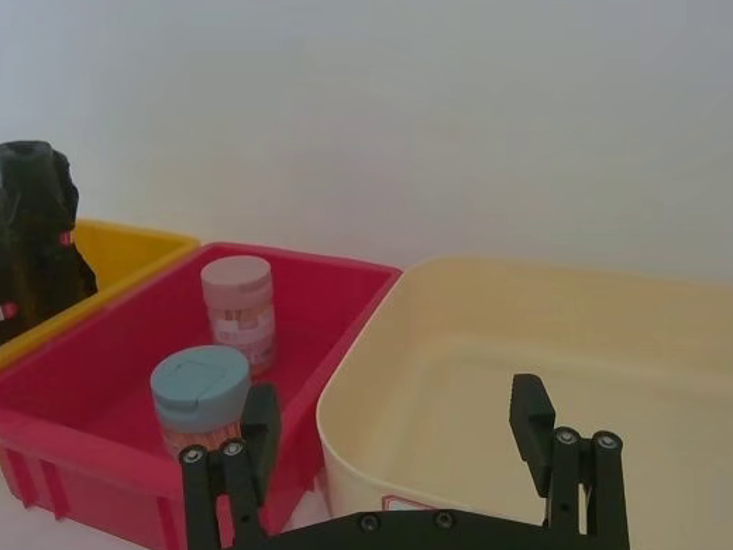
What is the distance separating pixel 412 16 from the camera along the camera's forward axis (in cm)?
43.0

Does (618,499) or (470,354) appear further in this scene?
(470,354)

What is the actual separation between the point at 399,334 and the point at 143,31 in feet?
1.205

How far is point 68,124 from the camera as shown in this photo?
593 millimetres

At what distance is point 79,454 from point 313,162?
1.080ft

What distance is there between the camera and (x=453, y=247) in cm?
50.5

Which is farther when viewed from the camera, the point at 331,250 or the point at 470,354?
the point at 331,250

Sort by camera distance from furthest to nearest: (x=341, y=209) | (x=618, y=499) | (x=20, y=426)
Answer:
1. (x=341, y=209)
2. (x=20, y=426)
3. (x=618, y=499)

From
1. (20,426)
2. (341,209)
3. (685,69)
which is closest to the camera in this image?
(20,426)

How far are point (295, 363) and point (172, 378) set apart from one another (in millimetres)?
160

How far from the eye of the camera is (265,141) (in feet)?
1.692

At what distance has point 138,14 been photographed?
0.501 metres

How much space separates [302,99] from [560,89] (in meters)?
0.214

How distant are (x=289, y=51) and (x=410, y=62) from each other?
0.105 m

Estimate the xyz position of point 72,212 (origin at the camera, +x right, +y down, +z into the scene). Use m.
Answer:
(-0.232, -0.050, 0.436)

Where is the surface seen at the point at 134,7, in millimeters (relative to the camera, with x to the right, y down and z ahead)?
(-210, -242, 499)

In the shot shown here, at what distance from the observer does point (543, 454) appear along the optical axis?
14.6 centimetres

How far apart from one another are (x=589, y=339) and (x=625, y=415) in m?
0.068

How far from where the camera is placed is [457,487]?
1.058 feet

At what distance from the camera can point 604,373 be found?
41.7 cm

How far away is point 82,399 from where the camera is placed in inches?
14.14

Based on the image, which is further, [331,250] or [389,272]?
[331,250]

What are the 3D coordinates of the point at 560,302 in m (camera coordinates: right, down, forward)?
(0.148, 0.021, 0.425)
